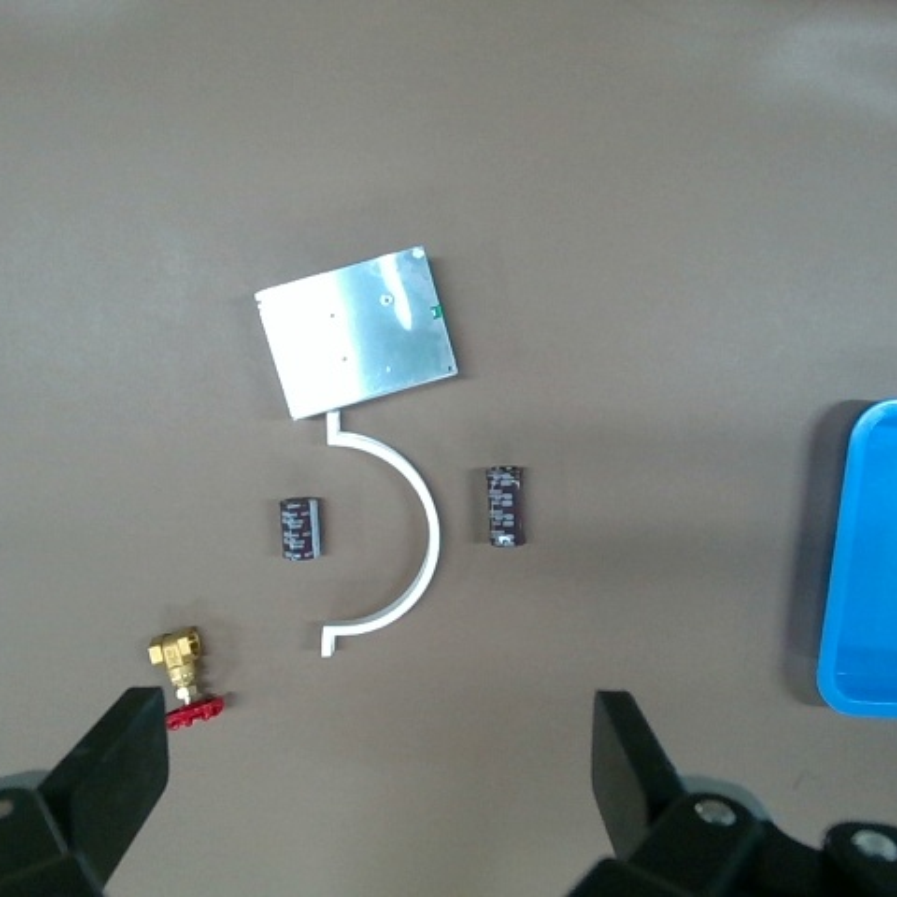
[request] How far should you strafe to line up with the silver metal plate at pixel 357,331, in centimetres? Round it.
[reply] 4 centimetres to the left
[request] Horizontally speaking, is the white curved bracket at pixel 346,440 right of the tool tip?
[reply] no
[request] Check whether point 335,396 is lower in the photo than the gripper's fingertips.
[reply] no
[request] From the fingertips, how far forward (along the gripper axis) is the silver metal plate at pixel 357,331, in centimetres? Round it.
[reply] 39 centimetres
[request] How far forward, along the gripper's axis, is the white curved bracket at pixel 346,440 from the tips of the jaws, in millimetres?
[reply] 405 millimetres
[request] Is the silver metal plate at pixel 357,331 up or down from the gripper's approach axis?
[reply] up
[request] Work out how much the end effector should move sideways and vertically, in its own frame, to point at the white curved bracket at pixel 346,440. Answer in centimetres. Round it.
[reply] 5 centimetres to the left, then 4 centimetres up
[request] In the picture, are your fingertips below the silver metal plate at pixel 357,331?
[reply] yes
